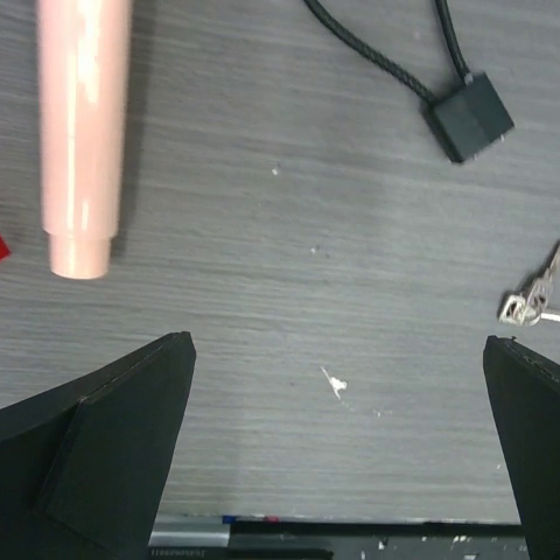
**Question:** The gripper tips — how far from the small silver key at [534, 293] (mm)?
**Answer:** The small silver key at [534, 293] is located 185 millimeters from the end effector's fingertips.

